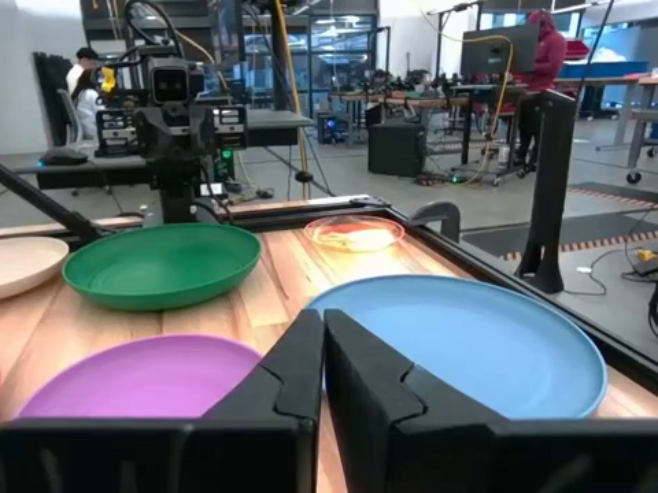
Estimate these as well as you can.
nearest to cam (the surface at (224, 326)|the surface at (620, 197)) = surface at (224, 326)
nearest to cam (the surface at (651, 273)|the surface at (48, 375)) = surface at (48, 375)
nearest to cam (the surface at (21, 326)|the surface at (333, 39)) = surface at (21, 326)
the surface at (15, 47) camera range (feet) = 14
